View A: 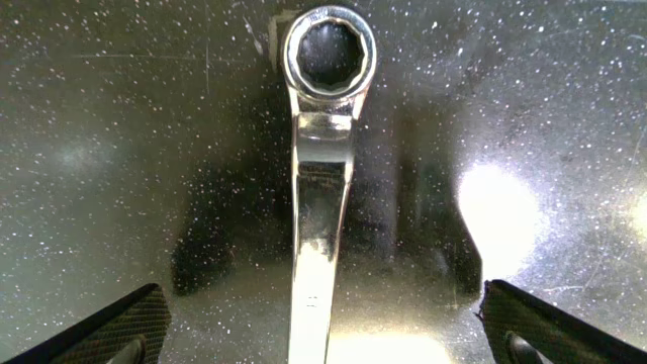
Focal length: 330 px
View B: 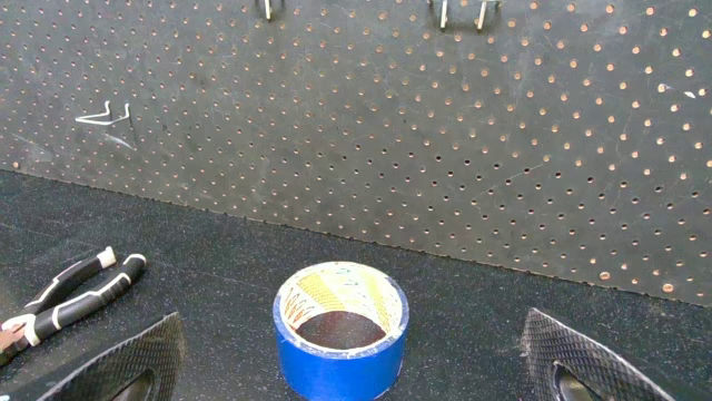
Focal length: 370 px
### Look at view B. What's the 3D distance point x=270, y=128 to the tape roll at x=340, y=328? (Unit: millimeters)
The vector from point x=270, y=128 to the tape roll at x=340, y=328 has a length of 207mm.

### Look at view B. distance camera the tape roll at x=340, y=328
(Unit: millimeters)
The photo places the tape roll at x=340, y=328 at a depth of 299mm.

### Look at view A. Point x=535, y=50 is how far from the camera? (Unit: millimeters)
The camera sees point x=535, y=50 at a depth of 84mm.

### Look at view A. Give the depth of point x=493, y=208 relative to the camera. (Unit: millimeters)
Point x=493, y=208 lies at roughly 95mm from the camera.

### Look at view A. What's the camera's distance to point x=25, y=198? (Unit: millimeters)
Point x=25, y=198 has a depth from the camera of 97mm.

